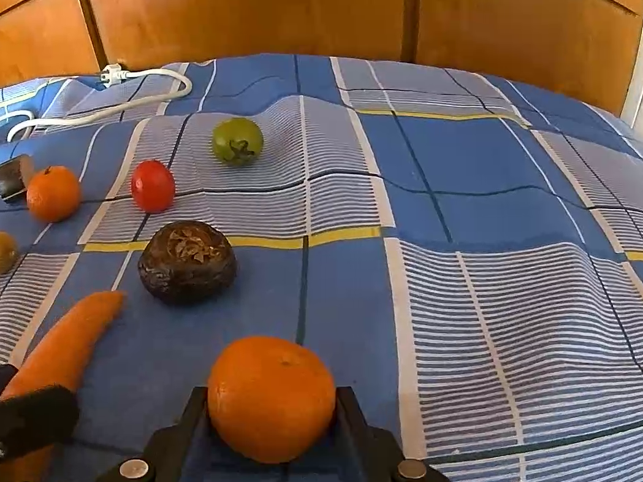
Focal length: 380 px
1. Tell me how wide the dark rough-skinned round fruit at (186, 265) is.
~4.1 cm
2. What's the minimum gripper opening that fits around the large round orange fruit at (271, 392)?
~3.7 cm
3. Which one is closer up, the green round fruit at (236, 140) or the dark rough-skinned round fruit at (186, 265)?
the dark rough-skinned round fruit
